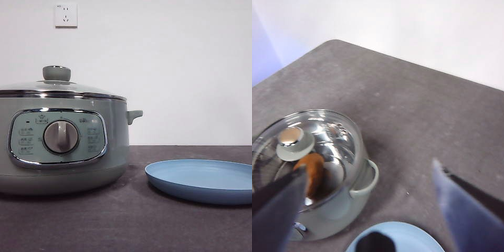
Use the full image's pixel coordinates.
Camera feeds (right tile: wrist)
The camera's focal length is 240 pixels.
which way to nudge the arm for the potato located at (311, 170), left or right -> left
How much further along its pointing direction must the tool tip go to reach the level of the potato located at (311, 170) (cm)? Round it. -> 29
